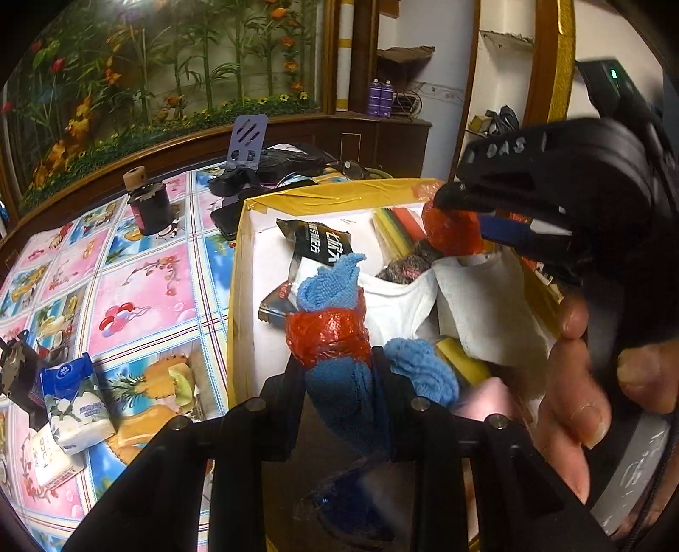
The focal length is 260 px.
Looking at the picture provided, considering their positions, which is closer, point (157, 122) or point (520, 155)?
point (520, 155)

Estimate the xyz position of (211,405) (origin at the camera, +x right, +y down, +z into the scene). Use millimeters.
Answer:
(-84, 79, 145)

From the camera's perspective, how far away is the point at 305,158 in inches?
15.59

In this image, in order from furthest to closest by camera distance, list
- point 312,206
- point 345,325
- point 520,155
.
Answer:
point 312,206
point 345,325
point 520,155

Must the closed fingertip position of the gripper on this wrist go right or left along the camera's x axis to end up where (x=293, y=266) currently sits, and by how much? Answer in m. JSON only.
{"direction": "left", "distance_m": 0.030}

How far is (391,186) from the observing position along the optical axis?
0.289 meters

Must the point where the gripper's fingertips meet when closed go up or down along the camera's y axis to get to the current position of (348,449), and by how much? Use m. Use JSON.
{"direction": "down", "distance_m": 0.061}

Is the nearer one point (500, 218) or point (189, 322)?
point (500, 218)

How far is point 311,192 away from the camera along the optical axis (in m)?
0.273

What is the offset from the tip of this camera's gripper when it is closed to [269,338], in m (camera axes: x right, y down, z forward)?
(-0.049, 0.004, 0.052)

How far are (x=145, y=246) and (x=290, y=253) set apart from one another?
204 millimetres

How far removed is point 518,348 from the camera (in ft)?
0.429

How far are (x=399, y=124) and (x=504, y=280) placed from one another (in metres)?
1.396

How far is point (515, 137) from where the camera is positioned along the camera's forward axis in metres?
0.066

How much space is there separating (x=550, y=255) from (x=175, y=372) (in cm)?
26.9

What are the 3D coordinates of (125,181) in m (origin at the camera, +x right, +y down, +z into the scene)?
(-0.275, -0.135, 0.233)

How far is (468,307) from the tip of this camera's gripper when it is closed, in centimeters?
8.4

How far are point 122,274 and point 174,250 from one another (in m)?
0.073

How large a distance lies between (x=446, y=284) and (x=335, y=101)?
4.584 feet

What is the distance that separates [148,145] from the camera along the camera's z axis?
0.832 meters

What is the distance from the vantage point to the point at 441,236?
161mm

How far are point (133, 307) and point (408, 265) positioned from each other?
250mm

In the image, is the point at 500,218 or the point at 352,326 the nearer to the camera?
the point at 352,326

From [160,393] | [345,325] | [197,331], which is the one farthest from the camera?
[197,331]

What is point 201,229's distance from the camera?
0.293m

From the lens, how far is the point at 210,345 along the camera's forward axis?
178 millimetres

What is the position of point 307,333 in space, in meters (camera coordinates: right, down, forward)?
(-0.013, 0.020, 0.107)
